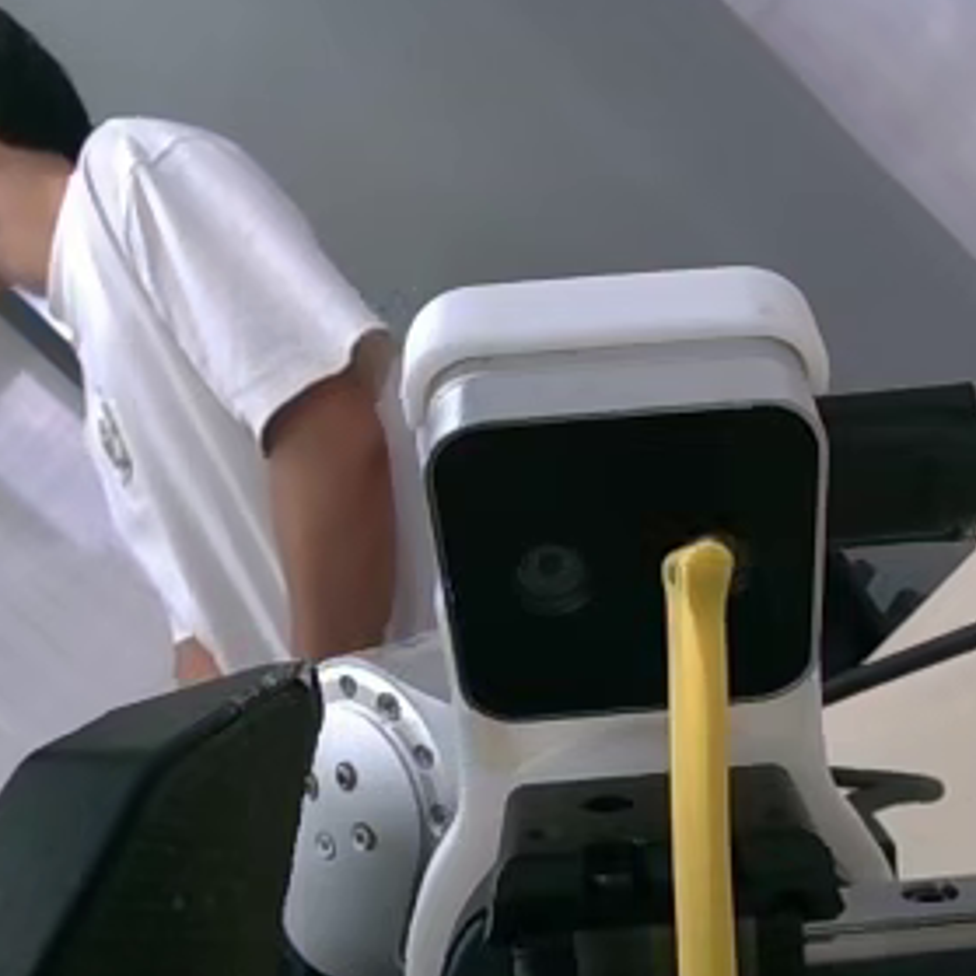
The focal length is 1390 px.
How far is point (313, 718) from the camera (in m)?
0.105
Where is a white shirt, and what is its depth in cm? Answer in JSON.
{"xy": [201, 302], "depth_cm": 104.5}
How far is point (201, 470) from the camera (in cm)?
109.9
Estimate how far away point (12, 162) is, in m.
1.105
